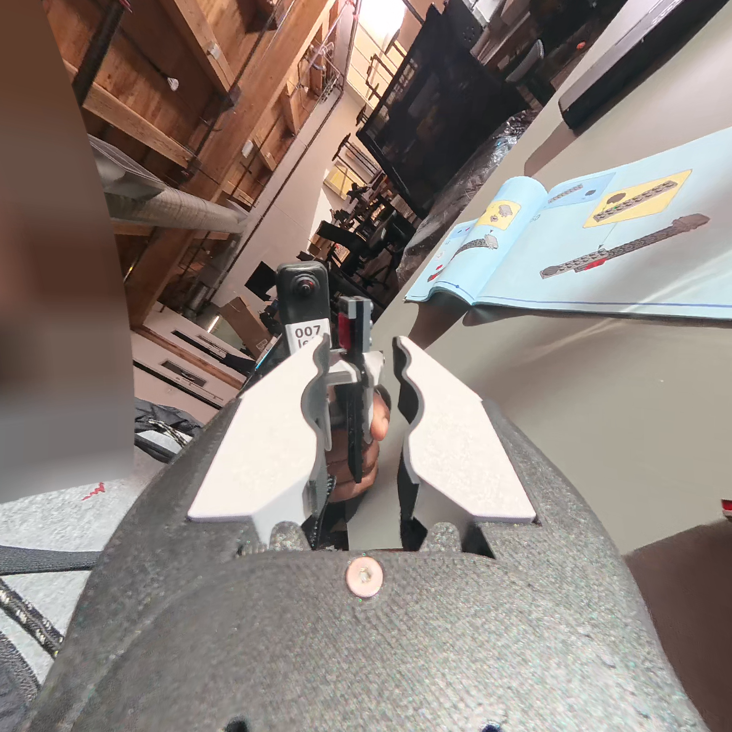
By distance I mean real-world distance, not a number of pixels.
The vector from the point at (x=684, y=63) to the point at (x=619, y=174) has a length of 11 cm.
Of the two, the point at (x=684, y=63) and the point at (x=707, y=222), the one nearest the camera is the point at (x=707, y=222).
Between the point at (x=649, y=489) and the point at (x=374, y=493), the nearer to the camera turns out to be the point at (x=649, y=489).
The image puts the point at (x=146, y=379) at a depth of 475 cm.
